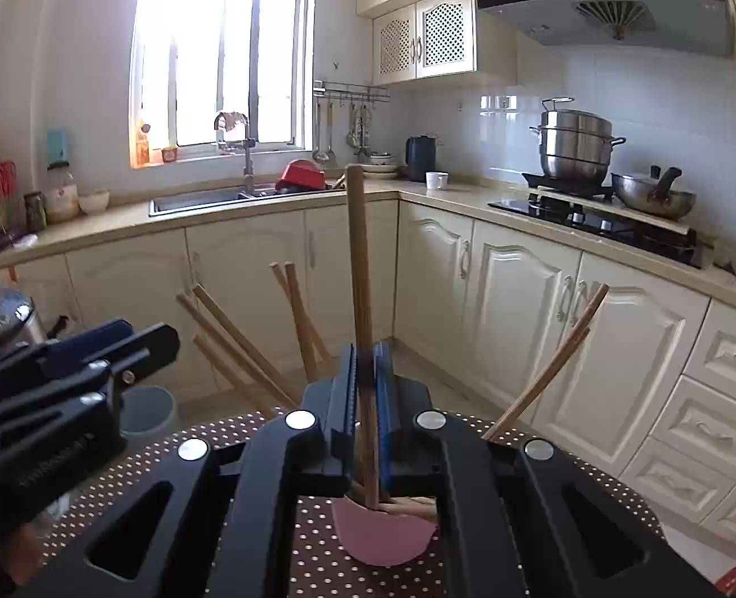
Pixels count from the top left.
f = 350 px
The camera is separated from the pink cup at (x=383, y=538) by 8 in.
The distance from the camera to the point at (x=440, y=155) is 75 in.
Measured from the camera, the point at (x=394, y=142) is 77 in away.
